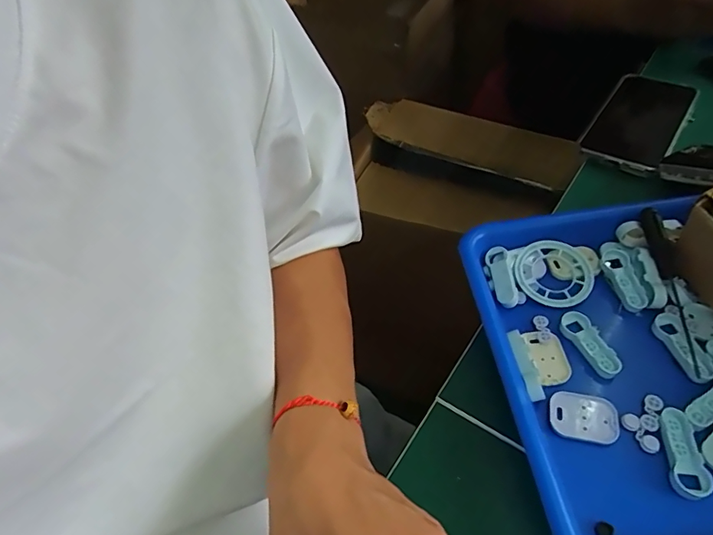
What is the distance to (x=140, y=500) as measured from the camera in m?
0.241

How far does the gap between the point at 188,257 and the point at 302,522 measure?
0.129 meters

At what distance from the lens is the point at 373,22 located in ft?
4.522

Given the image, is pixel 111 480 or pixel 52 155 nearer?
pixel 52 155

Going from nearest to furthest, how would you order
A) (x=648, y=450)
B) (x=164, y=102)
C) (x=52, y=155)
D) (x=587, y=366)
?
(x=52, y=155), (x=164, y=102), (x=648, y=450), (x=587, y=366)

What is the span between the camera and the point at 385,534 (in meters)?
0.199

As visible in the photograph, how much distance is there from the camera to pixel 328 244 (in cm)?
33.0

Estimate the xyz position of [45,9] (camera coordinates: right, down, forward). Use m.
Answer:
(-0.107, -0.089, 0.161)

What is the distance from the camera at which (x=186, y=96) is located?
0.667 feet

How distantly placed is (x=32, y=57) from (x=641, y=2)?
696 mm

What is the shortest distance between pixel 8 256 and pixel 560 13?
802 millimetres

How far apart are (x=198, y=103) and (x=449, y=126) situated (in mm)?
736

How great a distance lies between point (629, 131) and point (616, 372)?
2.471ft

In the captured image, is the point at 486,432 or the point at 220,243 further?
the point at 486,432

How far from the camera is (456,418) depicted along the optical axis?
12.39 inches

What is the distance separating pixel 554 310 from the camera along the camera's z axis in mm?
349

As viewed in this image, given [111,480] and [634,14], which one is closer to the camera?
[111,480]

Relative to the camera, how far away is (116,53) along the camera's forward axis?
0.584 feet

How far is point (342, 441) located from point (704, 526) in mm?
202

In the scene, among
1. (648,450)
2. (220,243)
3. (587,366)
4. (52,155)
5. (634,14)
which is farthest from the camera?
(634,14)

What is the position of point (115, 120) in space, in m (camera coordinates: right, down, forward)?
(-0.094, -0.057, 0.182)

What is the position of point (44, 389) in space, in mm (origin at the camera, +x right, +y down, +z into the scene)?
(-125, 49, 188)

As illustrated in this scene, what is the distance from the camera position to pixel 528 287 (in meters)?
0.363
